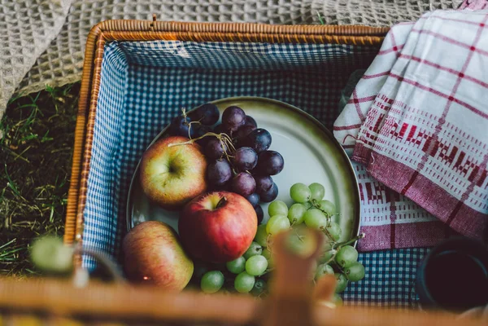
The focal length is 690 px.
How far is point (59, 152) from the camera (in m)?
0.91
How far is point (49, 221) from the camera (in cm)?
89.0
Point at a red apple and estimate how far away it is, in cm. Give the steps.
Location: (217, 226)
Edges: (180, 235), (256, 217)
Size in pixels = sqrt((256 - 180)**2 + (235 - 217)**2) = 78 px
Real size ~ 7.6 cm
Distance = focal length * real size / size in pixels = 690 * 7.6 / 78 = 67.2 cm
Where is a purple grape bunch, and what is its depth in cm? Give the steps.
Location: (234, 152)
Edges: (194, 110), (276, 197)
Size in pixels = sqrt((276 - 194)**2 + (197 - 110)**2) = 120 px
Real size ~ 12.4 cm
Distance = focal length * real size / size in pixels = 690 * 12.4 / 120 = 71.3 cm
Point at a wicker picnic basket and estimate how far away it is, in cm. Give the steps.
Location: (174, 33)
Edges: (76, 126), (386, 28)
Size in pixels = sqrt((386 - 76)**2 + (126 - 28)**2) = 325 px
Real size ~ 34.2 cm
Distance = focal length * real size / size in pixels = 690 * 34.2 / 325 = 72.6 cm
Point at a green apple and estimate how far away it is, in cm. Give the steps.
Location: (173, 172)
Edges: (161, 206), (184, 137)
Size in pixels = sqrt((184 - 161)**2 + (206 - 137)**2) = 73 px
Real size ~ 7.5 cm
Distance = focal length * real size / size in pixels = 690 * 7.5 / 73 = 70.9 cm
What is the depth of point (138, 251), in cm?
67.3
